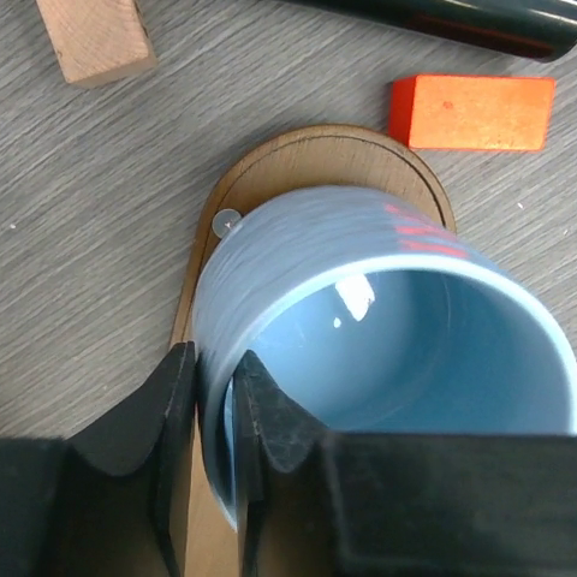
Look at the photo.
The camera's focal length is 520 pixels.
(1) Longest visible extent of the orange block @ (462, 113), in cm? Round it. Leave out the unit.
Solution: 6
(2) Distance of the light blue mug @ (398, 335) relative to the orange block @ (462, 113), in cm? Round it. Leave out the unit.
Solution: 8
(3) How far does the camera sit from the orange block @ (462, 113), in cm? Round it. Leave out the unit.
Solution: 18
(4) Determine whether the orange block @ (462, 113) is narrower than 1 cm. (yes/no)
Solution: No.
